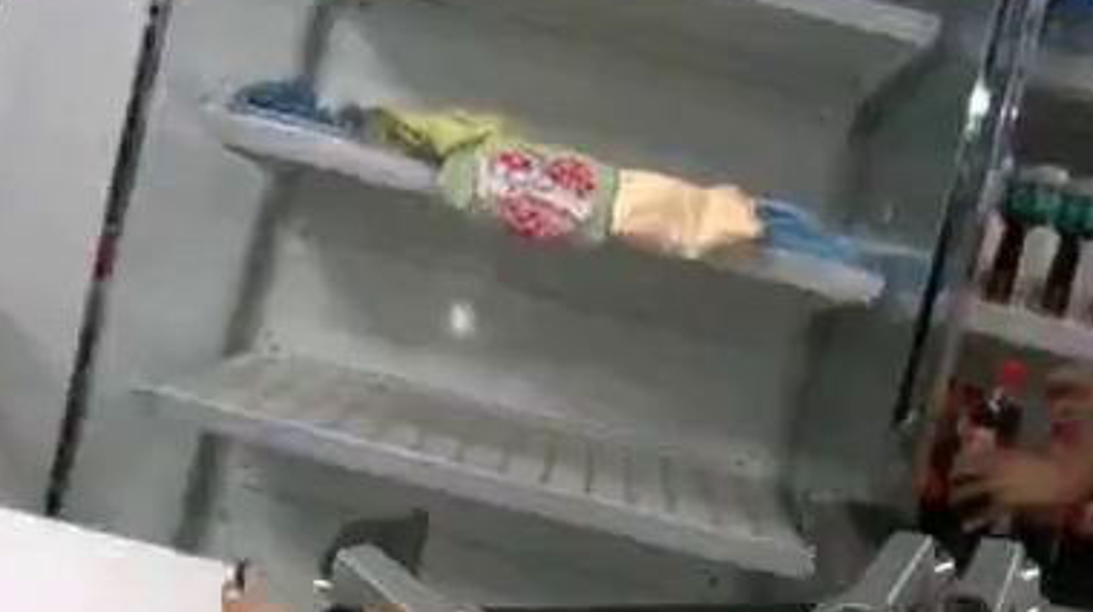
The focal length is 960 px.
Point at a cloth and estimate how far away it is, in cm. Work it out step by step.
Position in the image: (683, 216)
Edges: (613, 204), (760, 232)
Size in pixels = √((760 − 613)² + (232 − 204)²) = 150 px
Real size ≈ 18.6 cm
Depth = focal length × real size ÷ size in pixels = 960 × 18.6 ÷ 150 = 119.0 cm
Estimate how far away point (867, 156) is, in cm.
143.6
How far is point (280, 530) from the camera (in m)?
1.57
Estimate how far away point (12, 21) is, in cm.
176.5
